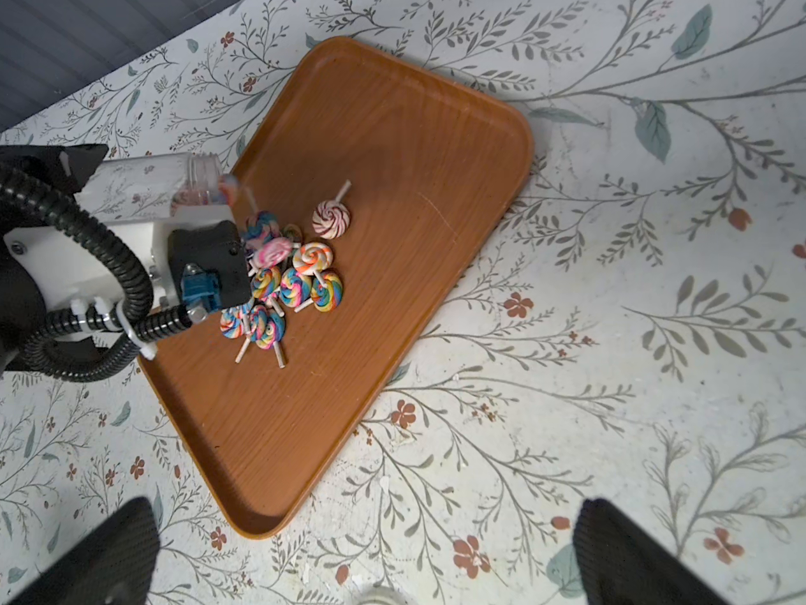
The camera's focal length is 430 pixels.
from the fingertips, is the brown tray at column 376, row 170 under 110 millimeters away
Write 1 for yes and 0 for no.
0
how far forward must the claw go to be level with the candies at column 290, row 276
213 millimeters
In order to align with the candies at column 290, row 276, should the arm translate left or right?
Left
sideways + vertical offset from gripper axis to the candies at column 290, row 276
61 millimeters left, then 46 millimeters down
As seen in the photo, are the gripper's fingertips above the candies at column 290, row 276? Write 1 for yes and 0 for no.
0
